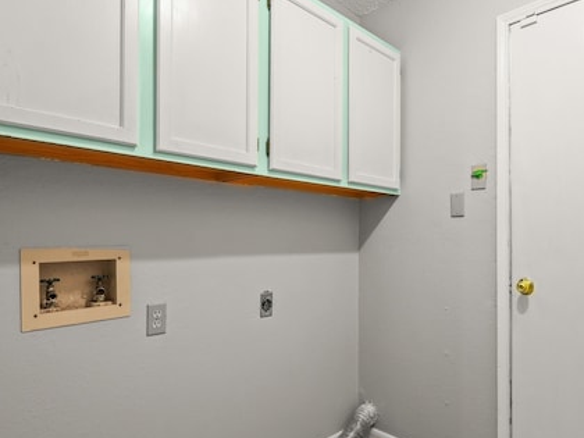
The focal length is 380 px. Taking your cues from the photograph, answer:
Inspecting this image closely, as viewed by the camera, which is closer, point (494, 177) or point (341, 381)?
point (494, 177)

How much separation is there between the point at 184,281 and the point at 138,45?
881 mm

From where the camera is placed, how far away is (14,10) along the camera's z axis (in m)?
1.08

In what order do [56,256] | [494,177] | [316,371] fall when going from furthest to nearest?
[316,371] > [494,177] > [56,256]

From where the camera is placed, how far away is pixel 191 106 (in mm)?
1367

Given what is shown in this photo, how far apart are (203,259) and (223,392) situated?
61cm

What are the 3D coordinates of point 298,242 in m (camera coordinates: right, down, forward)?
(0.05, 0.13, 2.05)

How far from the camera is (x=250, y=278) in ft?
6.11

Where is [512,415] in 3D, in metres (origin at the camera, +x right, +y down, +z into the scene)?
(1.02, 0.91, 1.60)

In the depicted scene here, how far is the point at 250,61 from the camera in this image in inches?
59.5

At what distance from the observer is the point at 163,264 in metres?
1.61

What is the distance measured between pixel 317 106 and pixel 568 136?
1.08 meters

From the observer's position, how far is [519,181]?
1631 millimetres

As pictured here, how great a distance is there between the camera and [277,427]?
1.90 meters

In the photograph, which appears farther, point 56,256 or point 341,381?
point 341,381

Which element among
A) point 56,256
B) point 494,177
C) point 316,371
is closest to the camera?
point 56,256

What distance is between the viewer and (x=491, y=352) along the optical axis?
169 cm

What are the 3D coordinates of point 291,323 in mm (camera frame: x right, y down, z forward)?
(8, 553, 2001)

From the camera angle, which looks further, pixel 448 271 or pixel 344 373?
pixel 344 373

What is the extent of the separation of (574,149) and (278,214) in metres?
1.37

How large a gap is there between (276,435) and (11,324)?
1.24 m

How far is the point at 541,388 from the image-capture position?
150 cm

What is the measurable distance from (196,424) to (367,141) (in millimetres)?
1535
